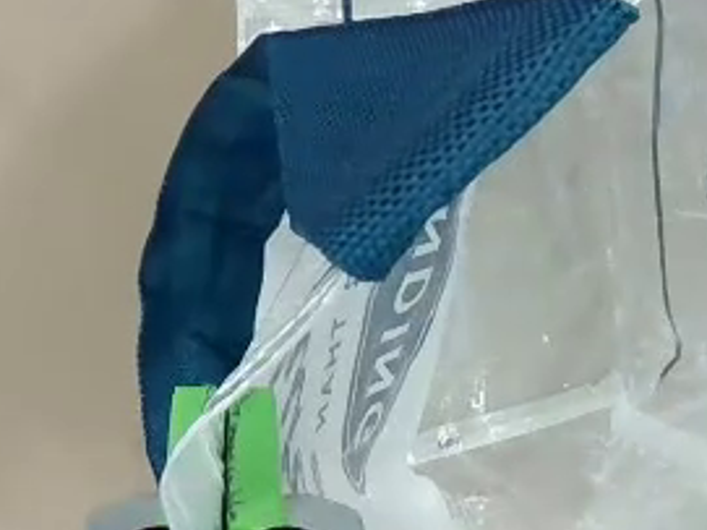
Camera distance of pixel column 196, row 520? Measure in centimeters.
Roughly 10.9 cm.

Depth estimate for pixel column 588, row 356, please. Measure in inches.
Roughly 12.3 in.

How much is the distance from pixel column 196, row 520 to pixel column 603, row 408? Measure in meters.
Roughly 0.230 m.

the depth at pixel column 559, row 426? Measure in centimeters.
Roughly 31.5 cm.

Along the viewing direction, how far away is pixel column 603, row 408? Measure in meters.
Roughly 0.313 m.

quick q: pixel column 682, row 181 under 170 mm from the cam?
No.

